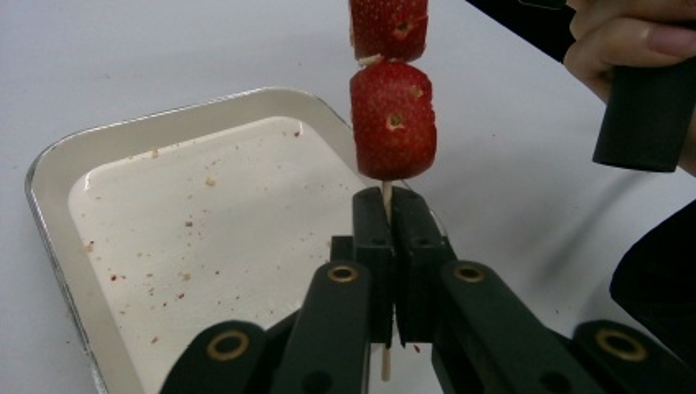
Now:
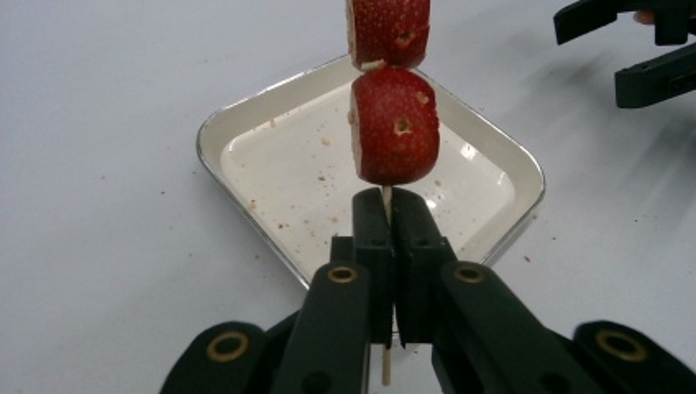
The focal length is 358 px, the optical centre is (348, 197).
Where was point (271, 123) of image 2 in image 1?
[153, 154]
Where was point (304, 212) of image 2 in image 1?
[151, 263]
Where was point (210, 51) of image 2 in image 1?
[117, 68]
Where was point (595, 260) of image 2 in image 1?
hidden
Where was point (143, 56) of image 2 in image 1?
[33, 63]
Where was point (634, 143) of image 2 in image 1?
[569, 221]
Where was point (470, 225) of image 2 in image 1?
hidden
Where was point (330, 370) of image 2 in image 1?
on the gripper
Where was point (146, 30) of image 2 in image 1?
[51, 37]
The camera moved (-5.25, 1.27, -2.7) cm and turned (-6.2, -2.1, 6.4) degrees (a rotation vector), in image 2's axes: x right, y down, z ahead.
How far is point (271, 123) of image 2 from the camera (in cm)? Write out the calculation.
In image 1: (153, 154)
Lens distortion: small
With the camera's turn undone = (153, 154) rotated by (6.2, 2.1, -6.4) degrees = (161, 137)
Parallax in x = 161 - 271 = -110 px
Pixels from centre = 161 - 348 = -187 px
Depth = (focal length * move right - pixels from centre * move ahead) / parallax = (358 * (-5.25) - (-187) * (-2.7)) / (-110) = (-1879.5 - 504.9) / (-110) = -2384.4 / (-110) = 21.7 cm
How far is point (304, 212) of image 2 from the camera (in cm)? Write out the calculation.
In image 1: (151, 263)
Lens distortion: small
With the camera's turn undone = (151, 263) rotated by (6.2, 2.1, -6.4) degrees = (177, 243)
Parallax in x = 177 - 304 = -127 px
Pixels from centre = 177 - 348 = -171 px
Depth = (focal length * move right - pixels from centre * move ahead) / parallax = (358 * (-5.25) - (-171) * (-2.7)) / (-127) = (-1879.5 - 461.7) / (-127) = -2341.2 / (-127) = 18.4 cm
